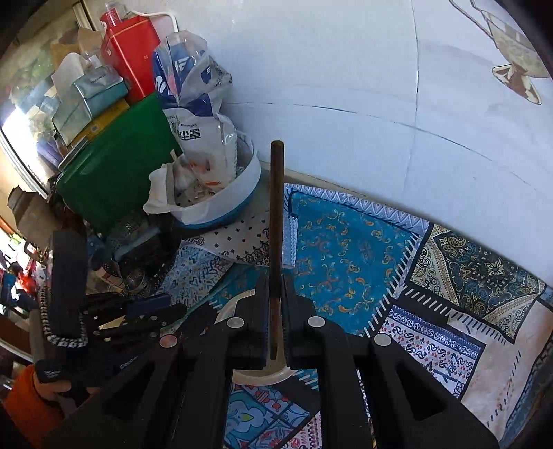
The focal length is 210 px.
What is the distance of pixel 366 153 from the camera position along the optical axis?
21.5cm

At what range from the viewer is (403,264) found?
237 mm

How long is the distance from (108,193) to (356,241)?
0.417 m

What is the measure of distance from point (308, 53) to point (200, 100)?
4.65 inches

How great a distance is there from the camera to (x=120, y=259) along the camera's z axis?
28.9cm

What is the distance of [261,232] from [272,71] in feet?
0.735

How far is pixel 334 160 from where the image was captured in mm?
257

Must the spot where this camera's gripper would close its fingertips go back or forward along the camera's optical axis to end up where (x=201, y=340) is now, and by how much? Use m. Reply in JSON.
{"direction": "back", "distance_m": 0.063}

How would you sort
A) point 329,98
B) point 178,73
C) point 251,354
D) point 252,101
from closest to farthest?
point 251,354
point 178,73
point 329,98
point 252,101

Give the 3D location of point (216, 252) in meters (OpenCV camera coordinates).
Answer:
(-0.077, 0.035, 0.295)

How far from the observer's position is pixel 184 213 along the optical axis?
0.896ft

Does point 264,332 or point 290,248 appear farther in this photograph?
point 290,248

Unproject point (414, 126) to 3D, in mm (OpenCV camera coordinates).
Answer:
(133, -94, 148)

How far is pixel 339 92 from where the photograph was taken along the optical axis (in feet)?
0.577

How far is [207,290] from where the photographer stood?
0.295 metres

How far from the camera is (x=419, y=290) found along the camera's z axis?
0.689 ft

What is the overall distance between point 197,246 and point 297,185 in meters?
0.168

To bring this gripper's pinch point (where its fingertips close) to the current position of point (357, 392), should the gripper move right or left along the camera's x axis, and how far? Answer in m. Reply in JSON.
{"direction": "right", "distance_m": 0.022}

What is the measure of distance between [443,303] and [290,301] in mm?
236

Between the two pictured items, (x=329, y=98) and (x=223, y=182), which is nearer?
(x=329, y=98)

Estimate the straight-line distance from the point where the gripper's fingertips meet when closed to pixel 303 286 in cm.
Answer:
14.3

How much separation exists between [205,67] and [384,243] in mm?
316

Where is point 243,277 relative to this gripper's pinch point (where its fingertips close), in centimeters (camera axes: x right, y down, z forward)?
(-3.9, 3.3, 16.4)

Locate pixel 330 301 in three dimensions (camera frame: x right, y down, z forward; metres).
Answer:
(0.072, 0.088, 0.241)

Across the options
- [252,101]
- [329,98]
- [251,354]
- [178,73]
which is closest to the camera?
[251,354]

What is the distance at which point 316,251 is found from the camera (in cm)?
28.5
